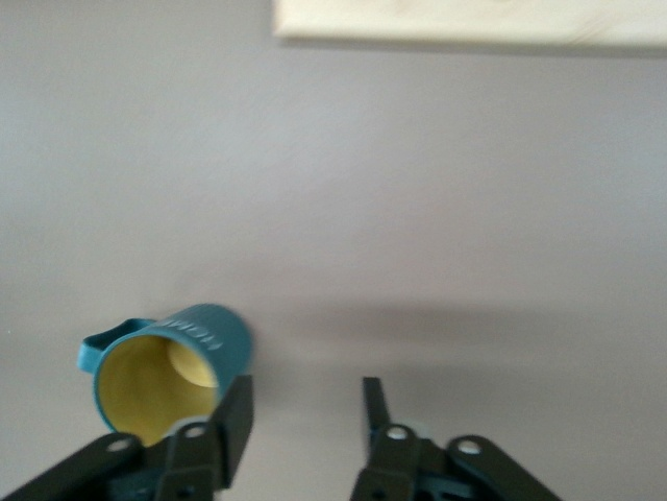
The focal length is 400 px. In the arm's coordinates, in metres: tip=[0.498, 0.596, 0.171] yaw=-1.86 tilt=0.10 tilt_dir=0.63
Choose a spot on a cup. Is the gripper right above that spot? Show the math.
Cup: at (168, 367)
Spot straight below the gripper: (337, 311)
Gap right in the picture ≈ -0.138 m
Gap up in the picture ≈ -0.043 m
Picture right, in the arm's axes = (cos(yaw), sin(yaw)) = (cos(-1.86), sin(-1.86)) = (-0.285, -0.958)
Picture up, in the arm's axes = (-sin(yaw), cos(yaw)) = (0.958, -0.285)
Move = gap right × picture right + gap up × picture up = -0.138 × (-0.285, -0.958) + (-0.043) × (0.958, -0.285) = (-0.002, 0.144) m
Target = tip + move = (0.498, 0.596) + (-0.002, 0.144) = (0.496, 0.740) m
Length of the move = √((-0.002)² + 0.144²) = 0.144 m
Lined up (within 0.02 m)? 0.144 ≥ 0.02, so no
